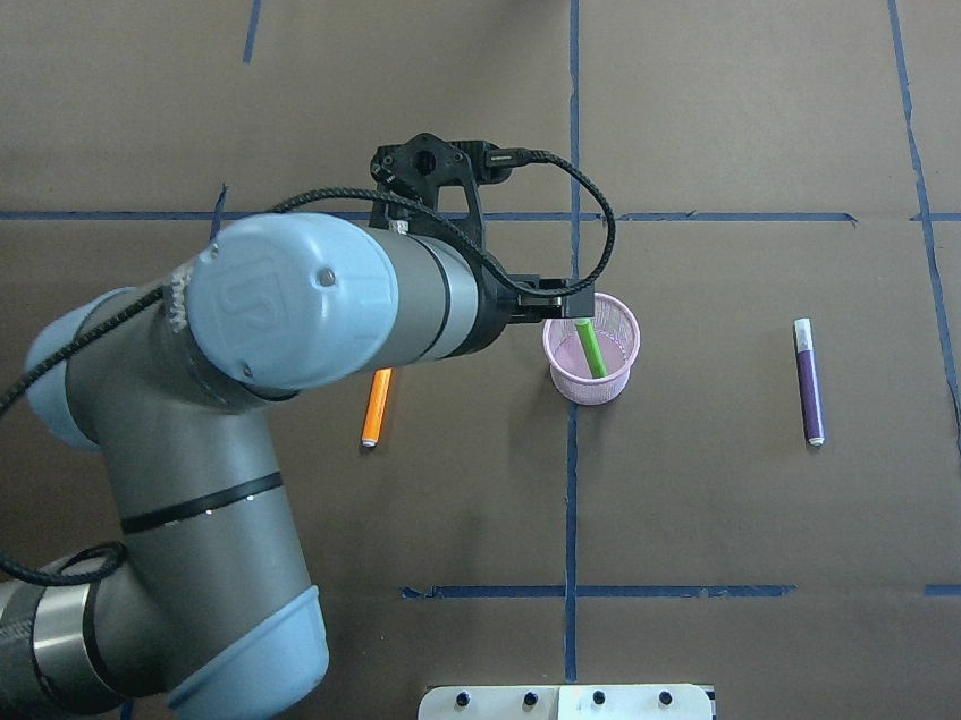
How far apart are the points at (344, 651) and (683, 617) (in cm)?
31.7
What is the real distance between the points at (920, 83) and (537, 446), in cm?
63.8
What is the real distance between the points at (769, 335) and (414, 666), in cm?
48.1
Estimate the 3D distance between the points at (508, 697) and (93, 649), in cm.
41.9
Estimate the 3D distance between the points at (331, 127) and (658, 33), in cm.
41.3
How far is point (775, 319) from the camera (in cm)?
85.6
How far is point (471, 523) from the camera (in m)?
0.780
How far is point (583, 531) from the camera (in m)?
0.775
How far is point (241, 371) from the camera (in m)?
0.337
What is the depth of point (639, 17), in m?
0.994
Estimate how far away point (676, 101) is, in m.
0.951
